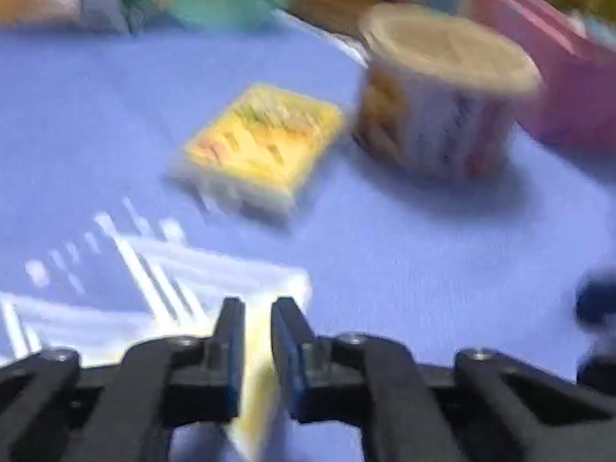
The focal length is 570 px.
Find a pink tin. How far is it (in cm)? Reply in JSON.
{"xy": [604, 99], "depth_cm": 27.7}
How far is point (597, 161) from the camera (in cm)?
28.8
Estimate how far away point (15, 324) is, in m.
0.159
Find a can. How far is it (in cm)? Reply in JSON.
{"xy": [446, 85], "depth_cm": 22.8}
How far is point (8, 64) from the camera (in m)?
0.311
